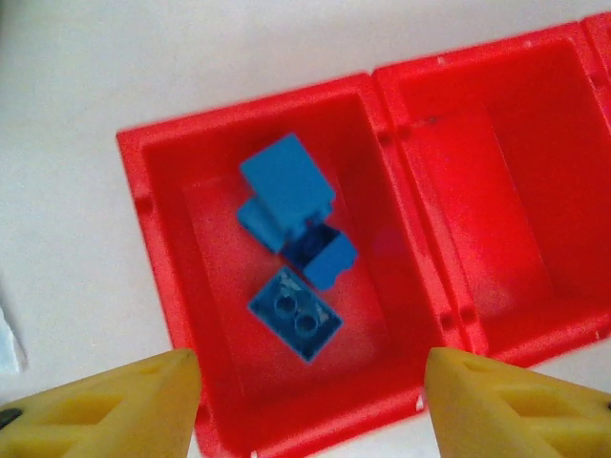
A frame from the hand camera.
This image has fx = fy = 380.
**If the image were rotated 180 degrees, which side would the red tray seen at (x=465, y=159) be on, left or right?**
Left.

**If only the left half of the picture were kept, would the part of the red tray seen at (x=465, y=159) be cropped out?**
Yes.

